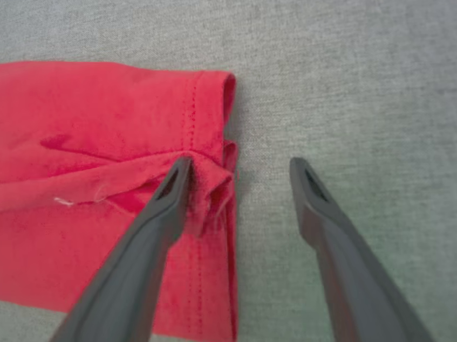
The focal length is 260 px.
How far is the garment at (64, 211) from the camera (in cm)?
14.0
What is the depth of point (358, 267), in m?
0.065
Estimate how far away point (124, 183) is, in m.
0.122
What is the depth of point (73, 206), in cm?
13.6
